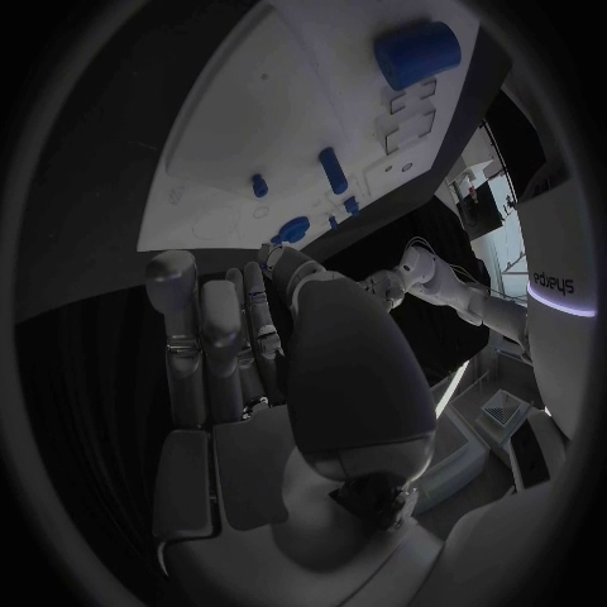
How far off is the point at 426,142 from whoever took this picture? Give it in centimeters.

17.4 cm

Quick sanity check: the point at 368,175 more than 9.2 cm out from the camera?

yes

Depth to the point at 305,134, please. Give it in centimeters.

11.3 cm

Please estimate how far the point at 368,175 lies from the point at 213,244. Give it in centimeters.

25.0 cm

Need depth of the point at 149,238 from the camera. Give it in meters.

0.133 m

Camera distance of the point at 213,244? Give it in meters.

0.221 m

